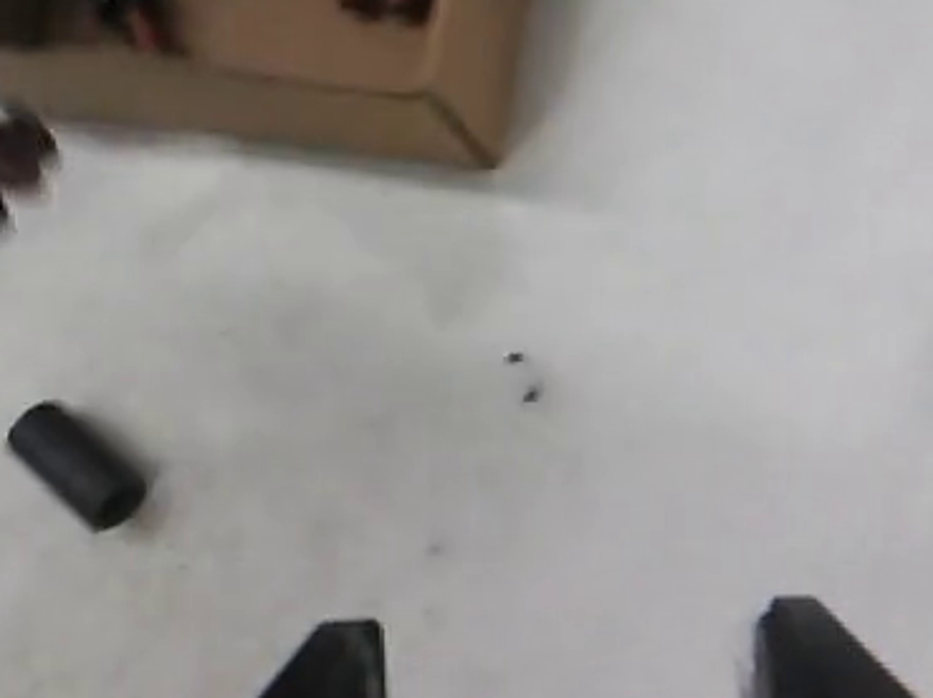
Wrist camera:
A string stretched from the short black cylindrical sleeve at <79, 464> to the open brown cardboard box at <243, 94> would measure 4.2 in.
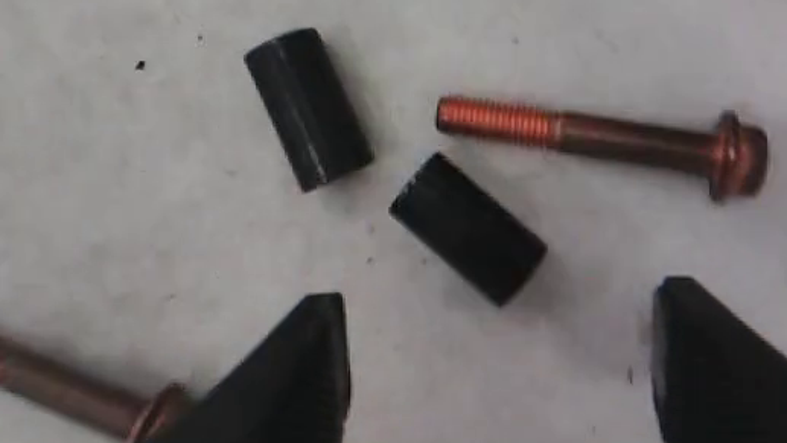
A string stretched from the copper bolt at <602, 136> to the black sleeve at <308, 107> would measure 2.4 in.
